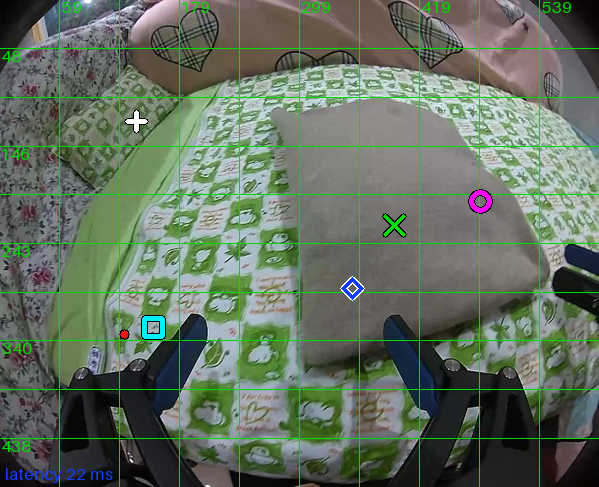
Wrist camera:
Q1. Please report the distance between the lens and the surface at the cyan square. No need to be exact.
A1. That's 18 cm.

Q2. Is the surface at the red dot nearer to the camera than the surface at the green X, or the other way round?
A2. The surface at the green X is closer.

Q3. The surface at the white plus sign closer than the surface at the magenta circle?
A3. No

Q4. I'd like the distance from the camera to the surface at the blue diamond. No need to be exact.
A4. Roughly 14 cm.

